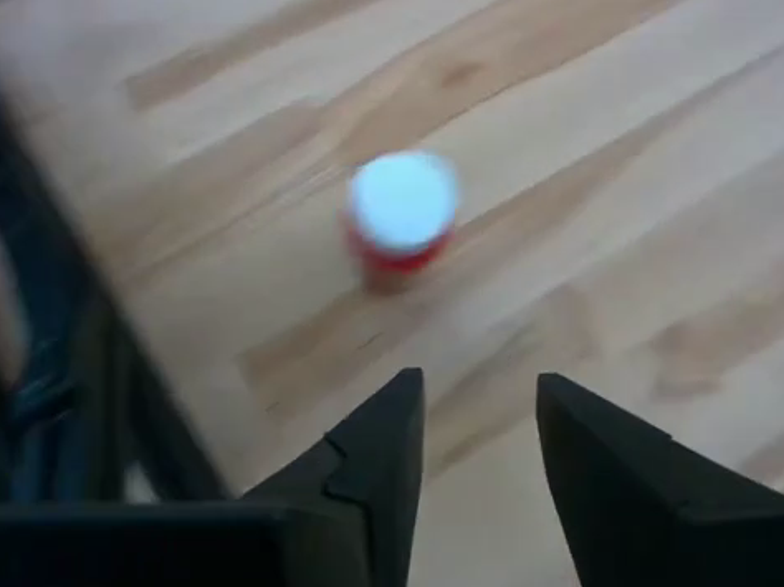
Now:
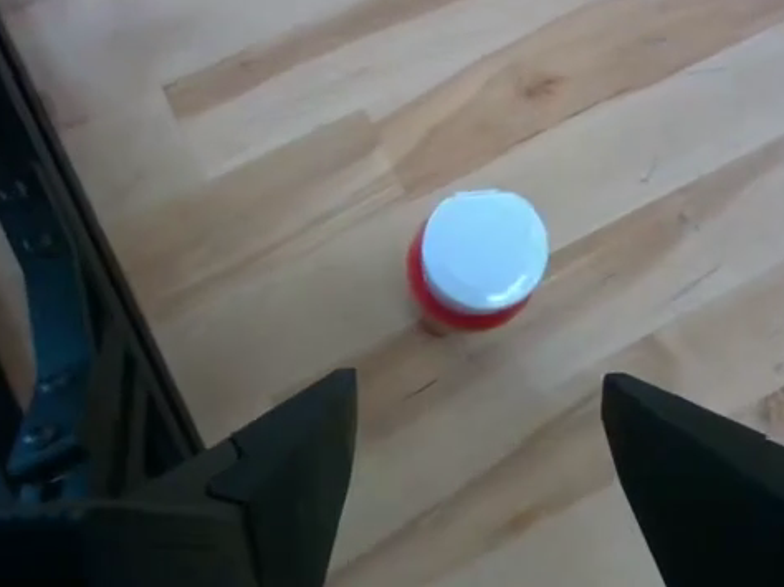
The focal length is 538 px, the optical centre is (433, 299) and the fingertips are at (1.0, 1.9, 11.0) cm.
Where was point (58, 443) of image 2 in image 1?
[60, 385]
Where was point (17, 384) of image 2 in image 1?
out of view
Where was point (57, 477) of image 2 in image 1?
[61, 413]
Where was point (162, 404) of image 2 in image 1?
[141, 369]
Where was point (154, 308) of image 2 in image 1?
[126, 284]
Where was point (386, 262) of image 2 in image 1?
[331, 232]
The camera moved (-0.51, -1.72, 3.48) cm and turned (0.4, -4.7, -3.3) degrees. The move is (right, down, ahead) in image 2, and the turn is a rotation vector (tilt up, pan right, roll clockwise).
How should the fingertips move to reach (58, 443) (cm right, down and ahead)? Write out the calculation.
In image 1: (60, 385)
Lens distortion: small
With the camera's turn undone = (60, 385) rotated by (-0.4, 4.7, 3.3) degrees = (118, 365)
Shift in y = 365 − 443 = -78 px
Pixels from centre = 365 − 299 = 66 px
Depth = (focal length × move down − pixels from centre × move ahead) ÷ shift = (538 × (-1.72) − 66 × 3.48) ÷ (-78) = (-925.36 − 229.68) ÷ (-78) = -1155.04 ÷ (-78) = 14.8 cm
Right of the camera ≈ -10.4 cm
Down from the camera ≈ 4.1 cm
From the fingertips = (right, down, depth) − fingertips = (-10.4, 4.1, 14.8) − (1.0, 1.9, 11.0) = (-11.4, 2.2, 3.8) cm
If I closed now, would that point be between the fingertips? no
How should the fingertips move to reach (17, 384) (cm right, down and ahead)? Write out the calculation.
In image 1: out of view, so can't triangulate
Estimated depth ≈ 20.5 cm
Right of the camera ≈ -16.1 cm
Down from the camera ≈ 3.3 cm
From the fingertips = (right, down, depth) − fingertips = (-16.1, 3.3, 20.5) − (1.0, 1.9, 11.0) = (-17.1, 1.4, 9.5) cm
If I closed now, would that point be between the fingertips? no
